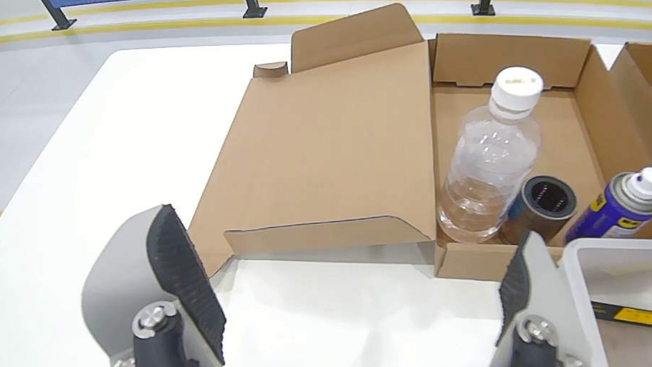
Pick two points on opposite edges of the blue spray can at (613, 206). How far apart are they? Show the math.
Actual size: about 4.6 cm
Edge pixels: (600, 193), (638, 231)
Size in pixels = sqrt((638 - 600)^2 + (231 - 193)^2) = 54 px
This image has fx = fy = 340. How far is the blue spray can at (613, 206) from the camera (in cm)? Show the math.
Depth = focal length * actual size / size in pixels = 340 * 4.6 / 54 = 29.0 cm
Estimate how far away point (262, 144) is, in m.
0.440
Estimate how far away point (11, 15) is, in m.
2.390
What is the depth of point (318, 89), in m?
0.470
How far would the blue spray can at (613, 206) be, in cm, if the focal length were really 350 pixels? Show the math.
Depth = focal length * actual size / size in pixels = 350 * 4.6 / 54 = 29.8 cm
